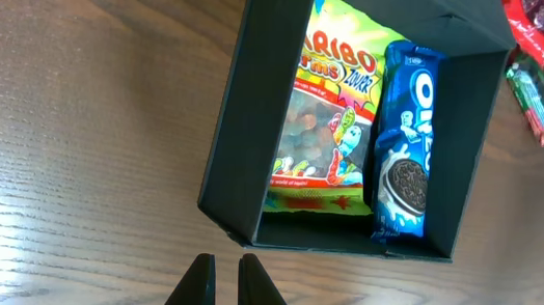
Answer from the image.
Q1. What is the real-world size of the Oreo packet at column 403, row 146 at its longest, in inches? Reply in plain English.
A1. Measured along its longest side, the Oreo packet at column 403, row 146 is about 6.5 in.

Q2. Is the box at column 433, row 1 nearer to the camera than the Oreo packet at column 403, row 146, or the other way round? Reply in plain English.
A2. Weighing the Oreo packet at column 403, row 146 against the box at column 433, row 1 for camera distance, the nearer is the box.

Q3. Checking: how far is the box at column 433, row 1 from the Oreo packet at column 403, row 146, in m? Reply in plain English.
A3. distance from the box at column 433, row 1 to the Oreo packet at column 403, row 146 is roughly 0.115 m

